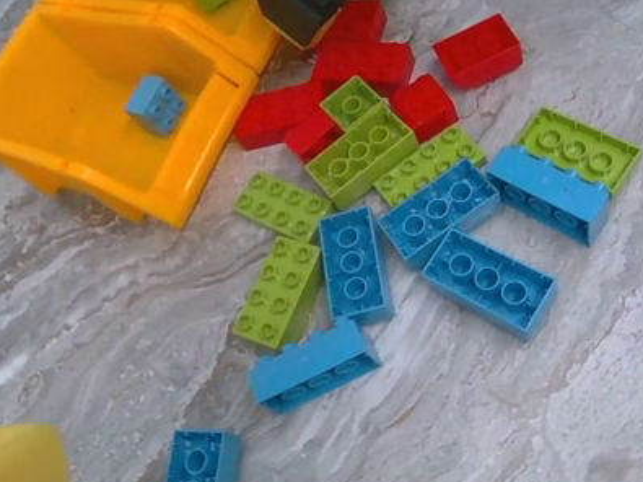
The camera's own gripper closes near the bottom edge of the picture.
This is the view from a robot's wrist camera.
Q1. Closer to the TCP: the smaller blue lego near (155, 105) or the blue brick near (205, 456)? Format: JSON
A1. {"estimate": "blue brick"}

